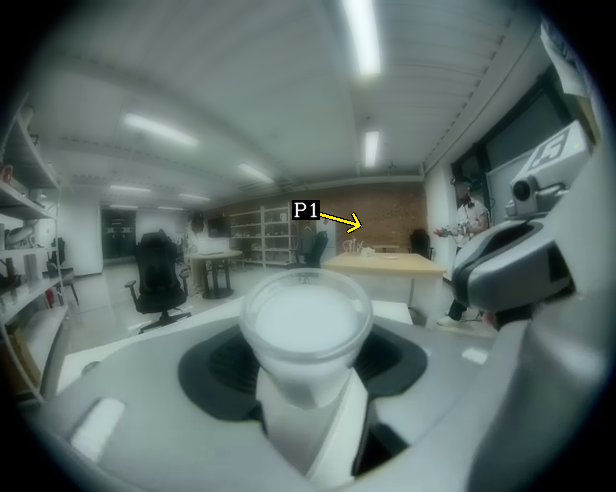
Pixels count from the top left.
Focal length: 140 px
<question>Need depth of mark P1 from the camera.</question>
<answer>approx. 3.57 meters</answer>
